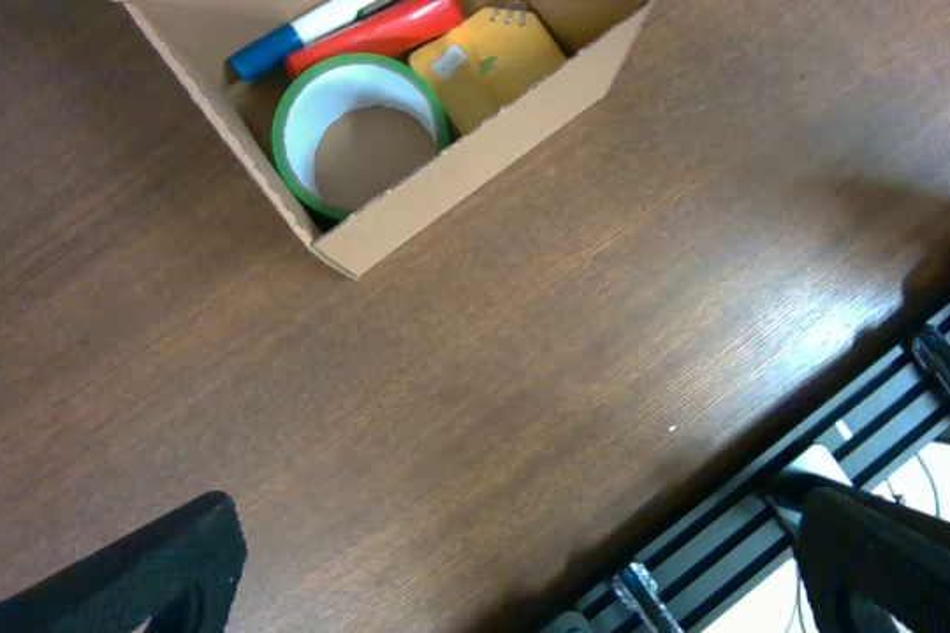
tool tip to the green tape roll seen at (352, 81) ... 0.288 m.
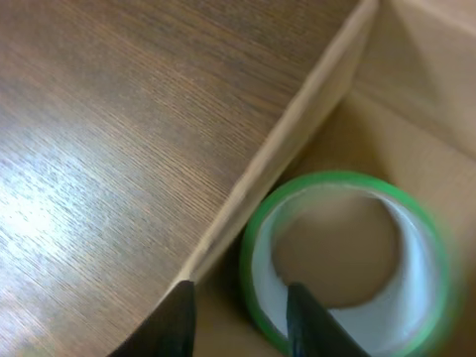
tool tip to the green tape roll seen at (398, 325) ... 0.091 m.
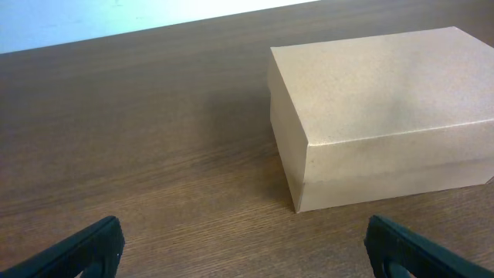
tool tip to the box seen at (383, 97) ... 0.153 m.
